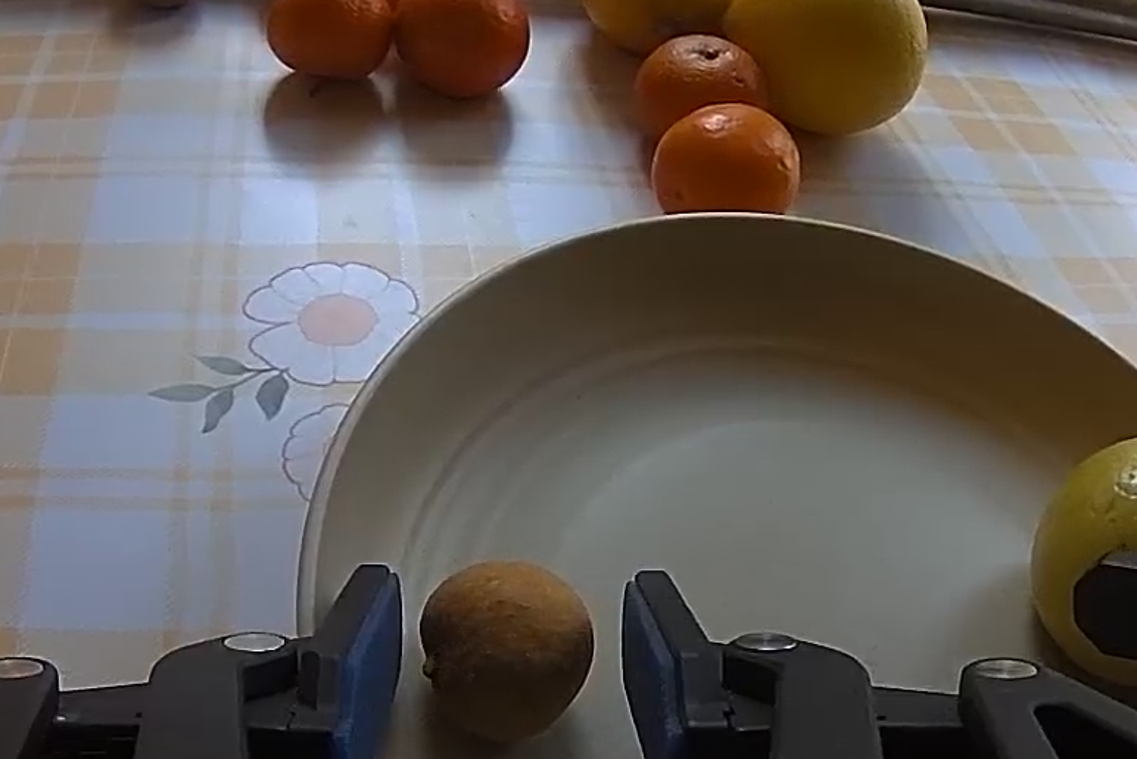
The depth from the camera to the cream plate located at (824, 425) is 23.0 cm.
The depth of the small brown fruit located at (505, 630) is 15.0 cm.
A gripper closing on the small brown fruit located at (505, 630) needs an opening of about 2.4 cm.
